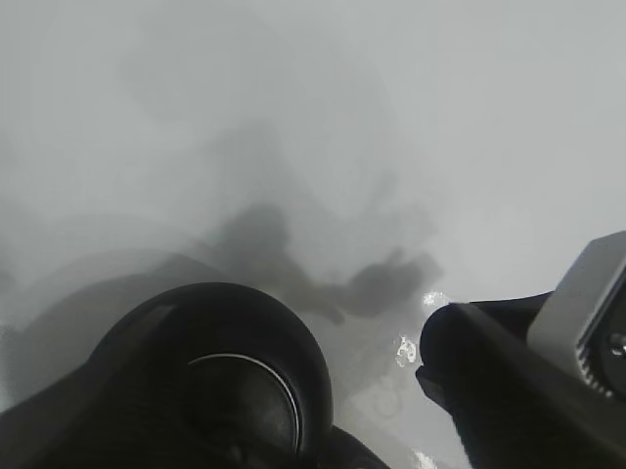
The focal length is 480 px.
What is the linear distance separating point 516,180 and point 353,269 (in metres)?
0.17

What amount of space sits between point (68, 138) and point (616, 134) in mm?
465

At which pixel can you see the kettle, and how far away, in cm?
[220, 386], 23.9 cm

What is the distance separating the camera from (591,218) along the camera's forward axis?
437 millimetres

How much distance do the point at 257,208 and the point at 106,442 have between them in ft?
0.91

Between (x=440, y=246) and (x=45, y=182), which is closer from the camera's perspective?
(x=45, y=182)

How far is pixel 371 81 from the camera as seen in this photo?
0.39 m

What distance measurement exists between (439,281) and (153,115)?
0.25 m

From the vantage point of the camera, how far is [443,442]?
375mm

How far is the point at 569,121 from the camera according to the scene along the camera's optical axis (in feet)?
1.45

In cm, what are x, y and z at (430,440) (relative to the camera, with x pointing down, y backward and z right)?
(17.4, -37.2, 9.1)

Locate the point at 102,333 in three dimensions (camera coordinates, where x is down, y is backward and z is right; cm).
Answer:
(7.8, -31.6, -13.5)

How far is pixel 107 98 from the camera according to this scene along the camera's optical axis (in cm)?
32.9

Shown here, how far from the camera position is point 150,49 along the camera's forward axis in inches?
13.41

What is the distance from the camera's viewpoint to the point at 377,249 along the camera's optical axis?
1.231 ft

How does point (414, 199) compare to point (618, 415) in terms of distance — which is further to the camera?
point (414, 199)

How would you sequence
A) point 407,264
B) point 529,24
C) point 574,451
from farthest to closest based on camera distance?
point 529,24 > point 407,264 > point 574,451

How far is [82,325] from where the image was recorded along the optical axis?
0.31m
